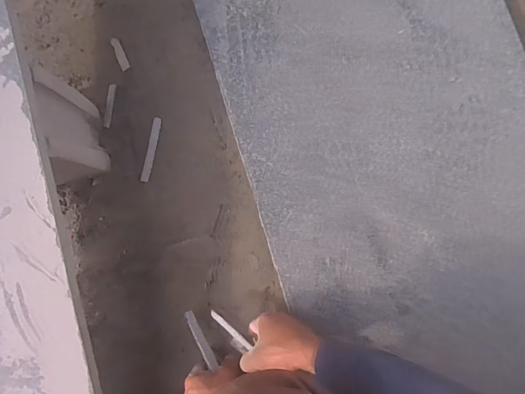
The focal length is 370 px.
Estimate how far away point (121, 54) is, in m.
0.710
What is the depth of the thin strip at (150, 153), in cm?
69.7
